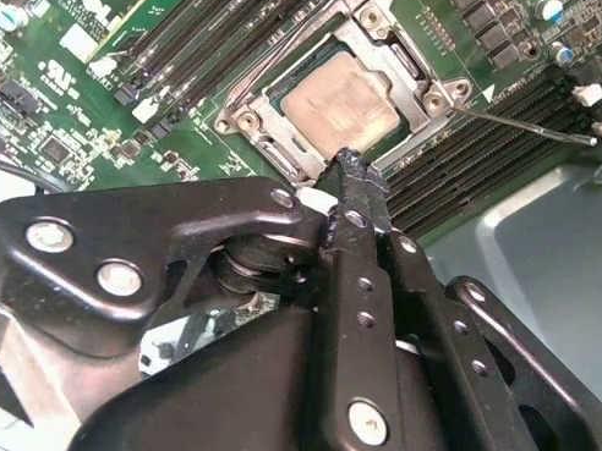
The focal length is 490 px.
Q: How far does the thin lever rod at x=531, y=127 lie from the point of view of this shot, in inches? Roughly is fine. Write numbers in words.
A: Nine inches
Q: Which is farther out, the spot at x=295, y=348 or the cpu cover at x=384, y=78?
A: The cpu cover at x=384, y=78
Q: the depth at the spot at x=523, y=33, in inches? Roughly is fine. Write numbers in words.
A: Eight inches
